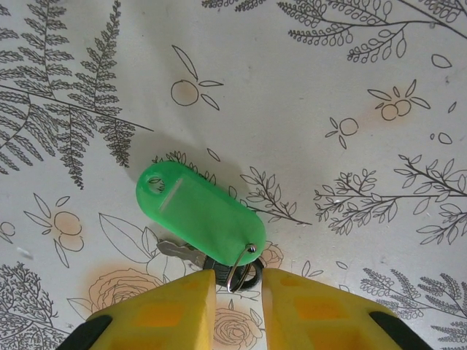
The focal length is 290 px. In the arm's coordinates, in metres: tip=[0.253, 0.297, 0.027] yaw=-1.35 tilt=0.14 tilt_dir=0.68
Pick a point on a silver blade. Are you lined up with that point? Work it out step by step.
Silver blade: at (184, 251)
Going straight down, the gripper lands at: (240, 264)
Offset right in the picture ≈ -0.021 m
Offset up in the picture ≈ 0.003 m
Picture right, in the arm's axes = (cos(yaw), sin(yaw)) = (cos(-1.35), sin(-1.35)) = (0.219, -0.976)
Picture up, in the arm's axes = (-sin(yaw), cos(yaw)) = (0.976, 0.219)
Move = offset right × picture right + offset up × picture up = -0.021 × (0.219, -0.976) + 0.003 × (0.976, 0.219) = (-0.002, 0.021) m
New position = tip + move = (0.253, 0.297) + (-0.002, 0.021) = (0.251, 0.318) m
Distance to move = √((-0.002)² + 0.021²) = 0.021 m
Lined up (within 0.02 m)? 0.021 ≥ 0.02, so no
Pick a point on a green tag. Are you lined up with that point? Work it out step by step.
Green tag: at (188, 205)
Going straight down, the gripper lands at: (240, 264)
Offset right in the picture ≈ -0.017 m
Offset up in the picture ≈ 0.023 m
Picture right, in the arm's axes = (cos(yaw), sin(yaw)) = (cos(-1.35), sin(-1.35)) = (0.219, -0.976)
Picture up, in the arm's axes = (-sin(yaw), cos(yaw)) = (0.976, 0.219)
Move = offset right × picture right + offset up × picture up = -0.017 × (0.219, -0.976) + 0.023 × (0.976, 0.219) = (0.019, 0.022) m
New position = tip + move = (0.253, 0.297) + (0.019, 0.022) = (0.272, 0.319) m
Distance to move = √(0.019² + 0.022²) = 0.029 m
Lined up (within 0.02 m)? 0.029 ≥ 0.02, so no
